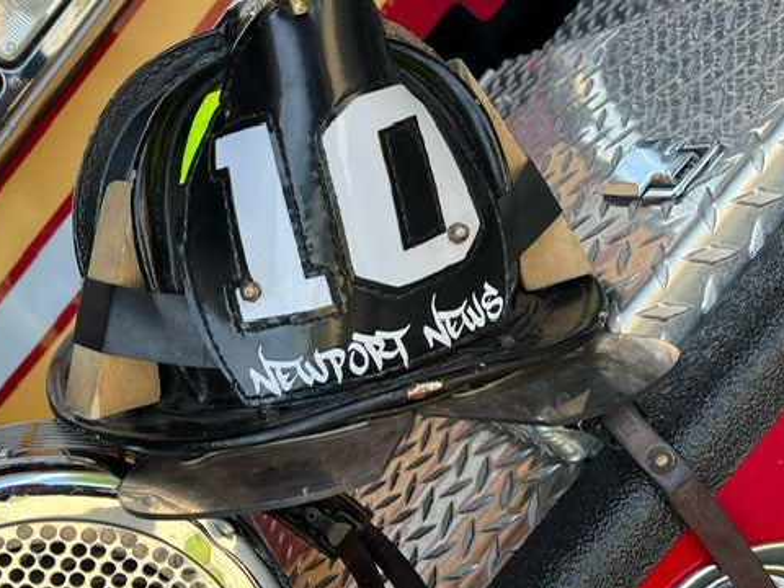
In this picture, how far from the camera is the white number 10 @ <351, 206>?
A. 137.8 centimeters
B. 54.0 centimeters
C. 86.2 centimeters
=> C.
